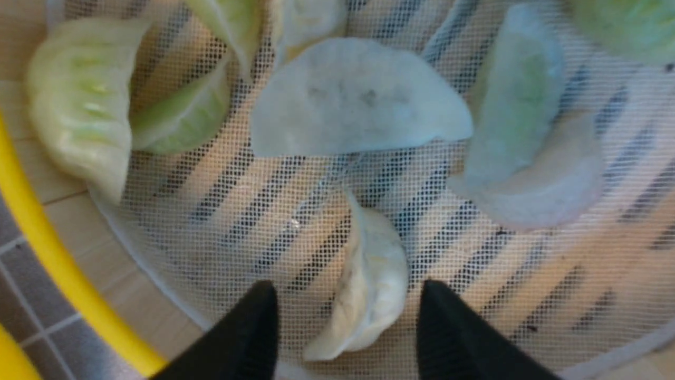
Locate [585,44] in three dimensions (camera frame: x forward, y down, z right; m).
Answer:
(0.132, -0.042, 0.068)

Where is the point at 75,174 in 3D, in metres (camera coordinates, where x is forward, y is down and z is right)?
(0.131, -0.006, -0.072)

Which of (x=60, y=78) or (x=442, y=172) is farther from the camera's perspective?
(x=442, y=172)

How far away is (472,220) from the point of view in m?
0.146

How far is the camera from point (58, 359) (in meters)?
0.185

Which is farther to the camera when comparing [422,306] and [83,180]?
[83,180]

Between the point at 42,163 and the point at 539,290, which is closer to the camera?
the point at 42,163

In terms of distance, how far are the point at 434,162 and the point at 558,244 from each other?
0.045 meters

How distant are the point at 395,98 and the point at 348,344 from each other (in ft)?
0.242

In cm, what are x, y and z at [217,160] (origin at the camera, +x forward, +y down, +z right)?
(14.9, -1.1, -3.8)

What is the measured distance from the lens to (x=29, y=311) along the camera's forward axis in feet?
0.597

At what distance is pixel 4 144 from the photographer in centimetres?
11.3

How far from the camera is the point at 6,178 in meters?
0.114

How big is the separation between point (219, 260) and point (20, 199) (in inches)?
2.27

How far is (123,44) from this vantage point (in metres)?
0.128

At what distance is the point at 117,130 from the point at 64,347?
107 millimetres

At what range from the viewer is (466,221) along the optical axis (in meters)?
0.146

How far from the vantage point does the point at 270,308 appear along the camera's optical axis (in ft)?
0.339

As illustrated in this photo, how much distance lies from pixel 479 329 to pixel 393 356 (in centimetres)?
6.9

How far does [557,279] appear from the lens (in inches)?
5.74
